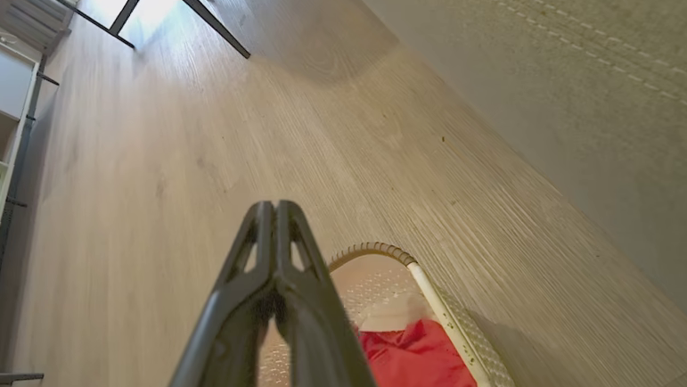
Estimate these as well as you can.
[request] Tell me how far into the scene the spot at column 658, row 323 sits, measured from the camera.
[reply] Relative to the camera, the spot at column 658, row 323 sits at a depth of 42.5 cm.
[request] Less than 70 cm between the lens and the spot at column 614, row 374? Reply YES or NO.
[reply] YES.
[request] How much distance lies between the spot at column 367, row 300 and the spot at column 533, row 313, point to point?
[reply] Between the spot at column 367, row 300 and the spot at column 533, row 313, the distance is 16.2 cm.
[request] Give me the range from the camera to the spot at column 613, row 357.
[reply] The distance from the camera to the spot at column 613, row 357 comes out to 43.7 cm.
